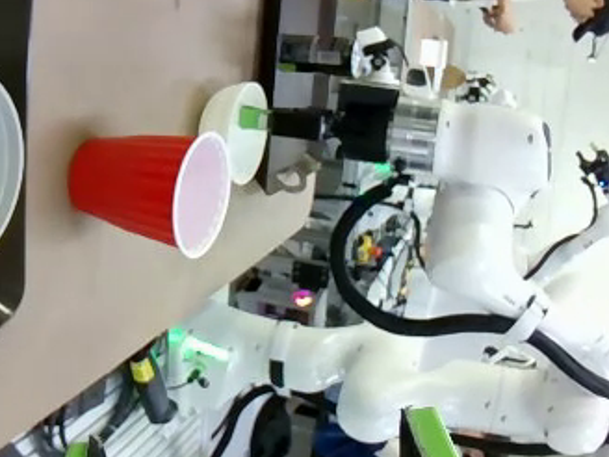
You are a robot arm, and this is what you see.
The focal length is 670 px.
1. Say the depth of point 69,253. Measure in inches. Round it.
About 21in
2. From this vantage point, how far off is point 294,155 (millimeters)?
About 1063mm
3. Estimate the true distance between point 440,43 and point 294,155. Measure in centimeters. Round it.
About 196cm
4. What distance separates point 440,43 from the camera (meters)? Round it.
About 2.80m
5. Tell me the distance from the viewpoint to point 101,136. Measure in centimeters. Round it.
About 54cm
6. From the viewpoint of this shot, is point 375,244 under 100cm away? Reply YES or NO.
NO
